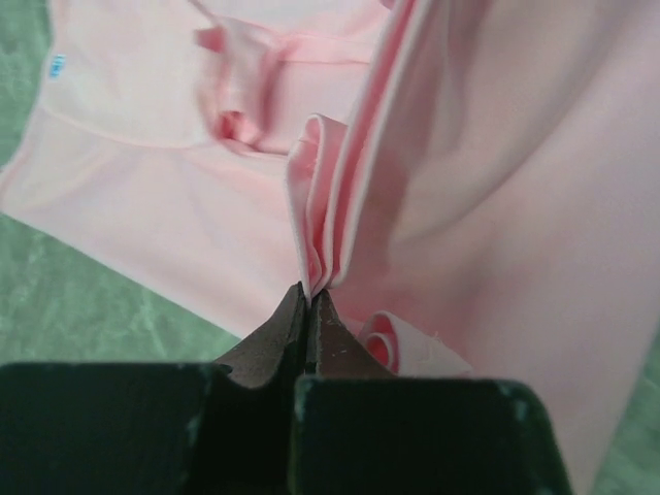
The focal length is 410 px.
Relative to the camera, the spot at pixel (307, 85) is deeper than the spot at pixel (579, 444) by six centimetres.
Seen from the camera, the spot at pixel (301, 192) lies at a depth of fifteen centimetres.
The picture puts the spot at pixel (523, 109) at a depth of sixteen centimetres.
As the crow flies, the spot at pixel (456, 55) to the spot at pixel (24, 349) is thirty-eight centimetres.
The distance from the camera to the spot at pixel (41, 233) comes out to thirty-two centimetres.
